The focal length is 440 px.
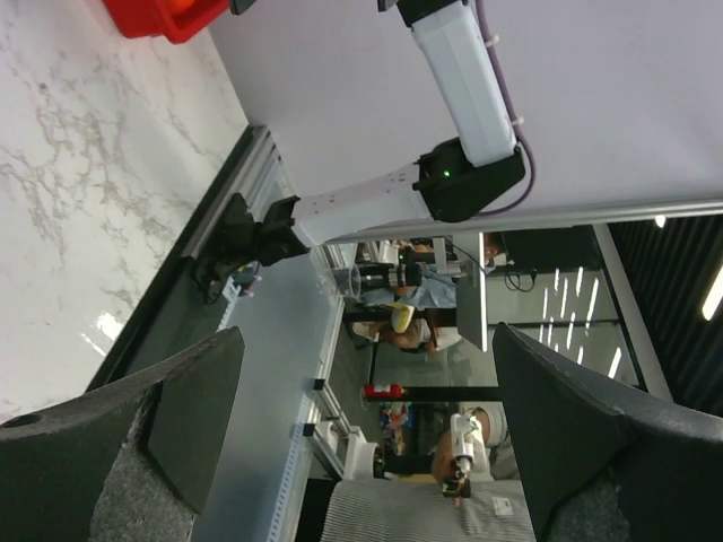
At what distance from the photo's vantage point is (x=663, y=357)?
3610 millimetres

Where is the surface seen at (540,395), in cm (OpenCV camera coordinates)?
(4.1, 2.9, 10.4)

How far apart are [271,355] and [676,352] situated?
373.0 centimetres

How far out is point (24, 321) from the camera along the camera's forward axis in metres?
0.39

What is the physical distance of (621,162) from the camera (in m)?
0.83

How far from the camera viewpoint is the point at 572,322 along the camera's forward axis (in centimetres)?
402.1

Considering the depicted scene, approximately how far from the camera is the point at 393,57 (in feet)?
2.53

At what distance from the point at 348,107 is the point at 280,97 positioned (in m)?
0.13

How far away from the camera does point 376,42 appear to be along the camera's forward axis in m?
0.76

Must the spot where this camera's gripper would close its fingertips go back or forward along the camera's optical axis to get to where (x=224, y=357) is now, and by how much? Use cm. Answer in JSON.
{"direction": "back", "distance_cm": 2.0}

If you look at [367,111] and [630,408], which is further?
[367,111]

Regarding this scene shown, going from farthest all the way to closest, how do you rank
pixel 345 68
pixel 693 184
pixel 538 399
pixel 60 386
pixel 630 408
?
1. pixel 693 184
2. pixel 345 68
3. pixel 60 386
4. pixel 538 399
5. pixel 630 408

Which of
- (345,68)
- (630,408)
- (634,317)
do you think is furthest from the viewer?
(634,317)

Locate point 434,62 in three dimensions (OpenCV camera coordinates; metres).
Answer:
(0.064, -0.204, 0.427)

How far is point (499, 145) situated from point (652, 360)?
4021mm

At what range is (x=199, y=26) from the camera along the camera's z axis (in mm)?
555

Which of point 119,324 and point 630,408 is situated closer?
point 630,408

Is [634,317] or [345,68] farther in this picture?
[634,317]

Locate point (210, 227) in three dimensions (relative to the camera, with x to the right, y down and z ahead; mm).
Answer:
(-238, -68, 669)

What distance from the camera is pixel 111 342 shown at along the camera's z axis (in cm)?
48.5

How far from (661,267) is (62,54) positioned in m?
4.14

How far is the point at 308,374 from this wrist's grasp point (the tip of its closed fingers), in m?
0.91

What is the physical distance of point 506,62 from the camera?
735 mm

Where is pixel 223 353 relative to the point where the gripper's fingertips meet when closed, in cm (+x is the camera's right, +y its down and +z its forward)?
(-4.0, 0.5, -2.1)

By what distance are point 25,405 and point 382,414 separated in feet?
9.79

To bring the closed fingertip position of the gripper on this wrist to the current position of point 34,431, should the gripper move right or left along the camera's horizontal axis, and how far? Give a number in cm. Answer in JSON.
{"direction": "left", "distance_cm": 4.5}

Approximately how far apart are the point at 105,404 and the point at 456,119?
18.07 inches
